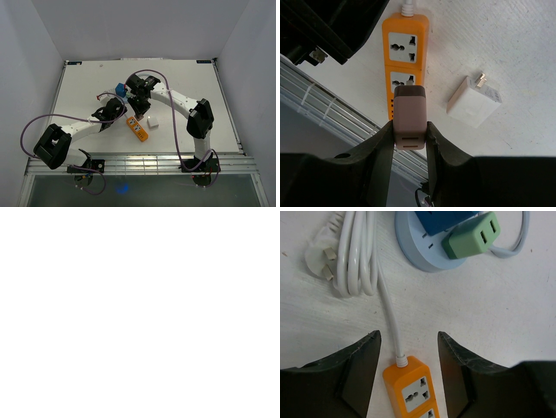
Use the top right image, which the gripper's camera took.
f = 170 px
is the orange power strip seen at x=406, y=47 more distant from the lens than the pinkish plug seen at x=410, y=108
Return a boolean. True
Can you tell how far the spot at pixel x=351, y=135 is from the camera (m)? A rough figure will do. About 0.38 m
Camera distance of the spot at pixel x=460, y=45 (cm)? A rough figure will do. About 21 cm
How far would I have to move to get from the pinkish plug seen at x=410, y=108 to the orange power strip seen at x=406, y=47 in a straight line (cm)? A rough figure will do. About 9 cm
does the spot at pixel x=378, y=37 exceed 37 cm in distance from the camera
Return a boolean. False
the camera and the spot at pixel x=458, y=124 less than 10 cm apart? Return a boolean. False
